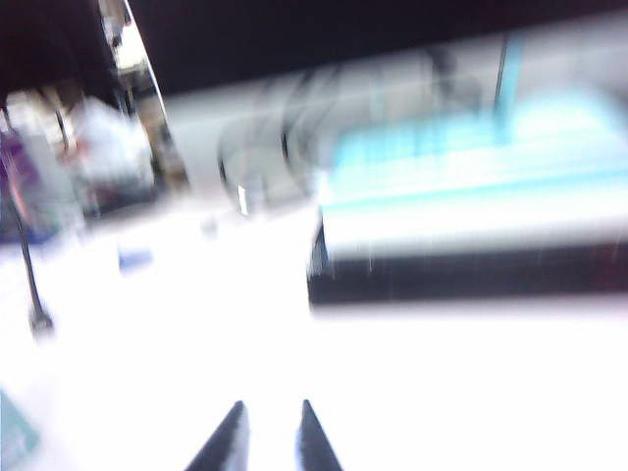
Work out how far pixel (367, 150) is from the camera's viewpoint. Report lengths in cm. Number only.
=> 41.9
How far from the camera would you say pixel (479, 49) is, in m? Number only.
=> 0.450
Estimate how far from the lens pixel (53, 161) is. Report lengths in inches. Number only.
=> 23.5
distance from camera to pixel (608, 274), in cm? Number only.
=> 31.9
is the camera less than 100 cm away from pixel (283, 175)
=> Yes.
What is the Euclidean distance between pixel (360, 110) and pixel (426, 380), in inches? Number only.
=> 12.7
